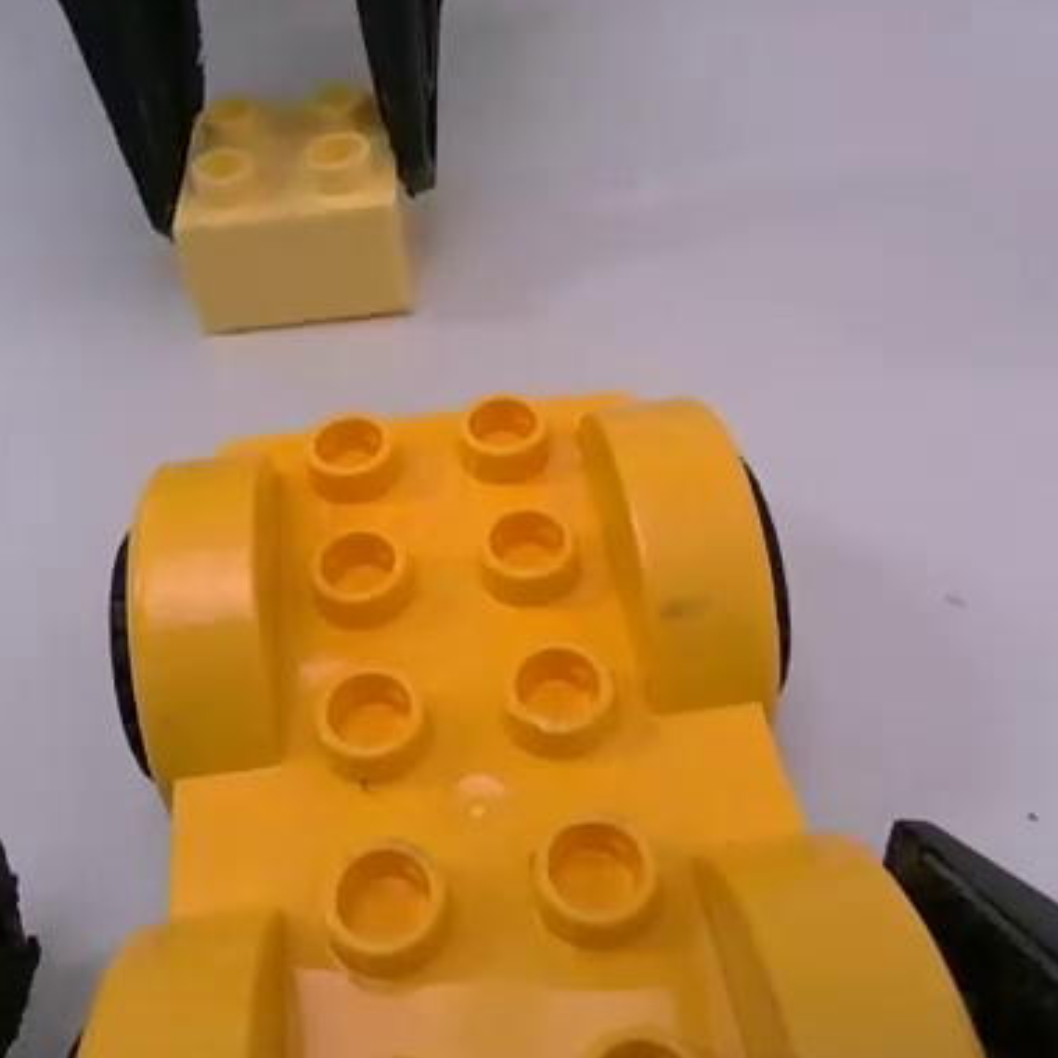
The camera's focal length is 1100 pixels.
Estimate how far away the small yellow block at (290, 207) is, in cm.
15.8
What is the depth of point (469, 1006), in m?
0.08
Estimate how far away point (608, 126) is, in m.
0.20
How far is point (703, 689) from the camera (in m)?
0.09
